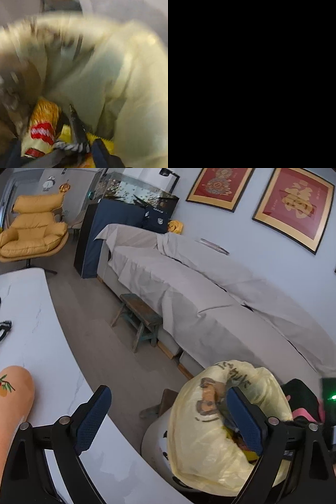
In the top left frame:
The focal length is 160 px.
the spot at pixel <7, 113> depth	0.156 metres
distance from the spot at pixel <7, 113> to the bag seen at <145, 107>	0.142 metres
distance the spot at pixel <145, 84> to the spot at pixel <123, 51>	0.032 metres
